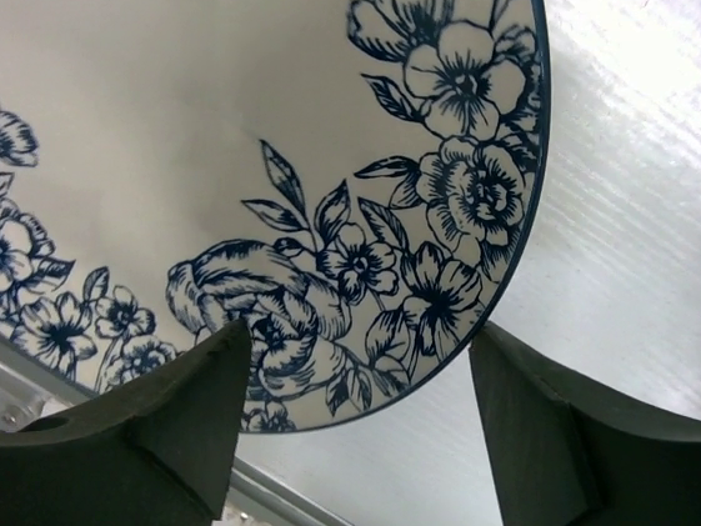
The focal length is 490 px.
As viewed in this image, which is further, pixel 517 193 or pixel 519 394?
pixel 517 193

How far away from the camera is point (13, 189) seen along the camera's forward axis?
169mm

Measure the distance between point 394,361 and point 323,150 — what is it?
0.07m

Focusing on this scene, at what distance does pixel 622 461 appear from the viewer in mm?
61

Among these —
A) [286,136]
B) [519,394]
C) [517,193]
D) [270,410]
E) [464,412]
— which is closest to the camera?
[519,394]

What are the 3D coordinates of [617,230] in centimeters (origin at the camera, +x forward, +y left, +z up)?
(14.4, -8.1, 1.0)

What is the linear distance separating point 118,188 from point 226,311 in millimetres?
55

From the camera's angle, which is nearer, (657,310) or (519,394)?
(519,394)

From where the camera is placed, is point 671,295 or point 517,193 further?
point 671,295

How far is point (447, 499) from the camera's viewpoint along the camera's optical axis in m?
0.23

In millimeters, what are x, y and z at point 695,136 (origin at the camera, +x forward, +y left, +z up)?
(127, -92, 34)

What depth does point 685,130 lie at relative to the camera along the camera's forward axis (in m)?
0.13

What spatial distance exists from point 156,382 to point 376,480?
0.16 metres

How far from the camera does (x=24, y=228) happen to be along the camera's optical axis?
17.5 centimetres

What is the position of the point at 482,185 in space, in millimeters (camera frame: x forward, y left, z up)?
(125, -34, 20)

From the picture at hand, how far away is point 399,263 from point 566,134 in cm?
6.0

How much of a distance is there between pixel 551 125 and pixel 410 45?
1.86 inches

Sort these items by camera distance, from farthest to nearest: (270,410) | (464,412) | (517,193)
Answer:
(464,412)
(270,410)
(517,193)

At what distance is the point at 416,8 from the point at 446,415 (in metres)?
0.15

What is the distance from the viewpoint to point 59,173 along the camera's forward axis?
165 mm

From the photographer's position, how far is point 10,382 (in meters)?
0.25

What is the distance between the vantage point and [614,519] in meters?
0.06

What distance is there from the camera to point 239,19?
0.13 meters
